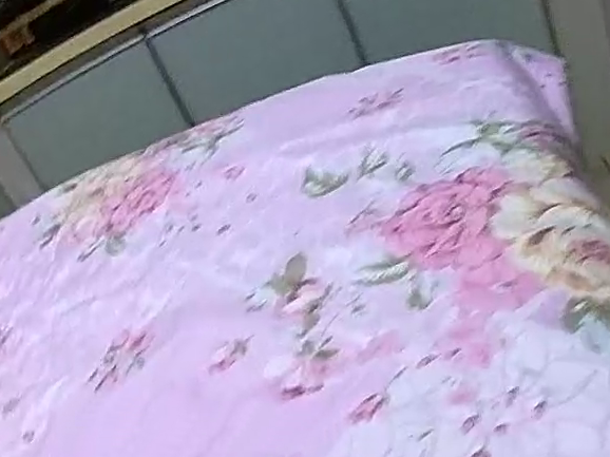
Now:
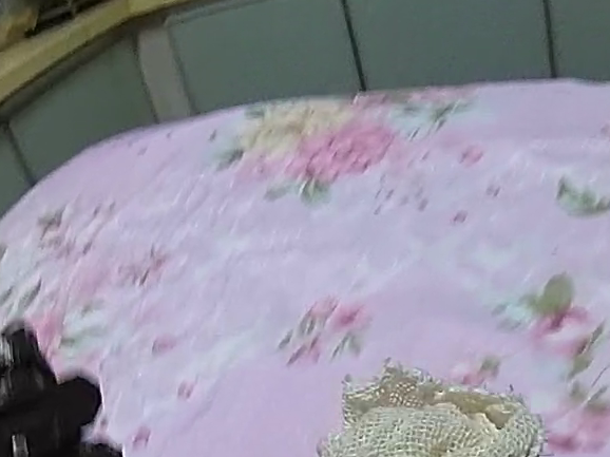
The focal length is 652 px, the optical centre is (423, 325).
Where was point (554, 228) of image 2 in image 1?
[296, 214]
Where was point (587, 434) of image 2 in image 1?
[312, 379]
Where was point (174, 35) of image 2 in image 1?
[12, 130]
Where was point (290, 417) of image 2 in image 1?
[101, 431]
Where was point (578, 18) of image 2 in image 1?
[375, 9]
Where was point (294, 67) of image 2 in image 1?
[127, 129]
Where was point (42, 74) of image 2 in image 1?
out of view
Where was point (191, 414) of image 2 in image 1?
[33, 452]
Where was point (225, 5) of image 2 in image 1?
[50, 90]
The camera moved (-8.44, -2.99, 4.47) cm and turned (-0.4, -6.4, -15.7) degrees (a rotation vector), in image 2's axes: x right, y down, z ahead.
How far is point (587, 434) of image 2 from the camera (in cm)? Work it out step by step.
Same point in image 1: (312, 379)
Lens distortion: small
Without the rotation = (312, 379) rotated by (0.4, 6.4, 15.7) degrees = (375, 352)
Disparity in x = 375 − 587 = -212 px
Pixels from centre = 375 − 423 = -48 px
Depth = (focal length × move right − pixels from centre × move ahead) ÷ disparity = (652 × (-8.44) − (-48) × 4.47) ÷ (-212) = (-5502.88 − (-214.56)) ÷ (-212) = -5288.32 ÷ (-212) = 24.9 cm
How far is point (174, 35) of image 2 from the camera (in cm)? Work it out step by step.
Same point in image 1: (12, 130)
Lens distortion: too large to triangulate
Depth ≈ 112.8 cm
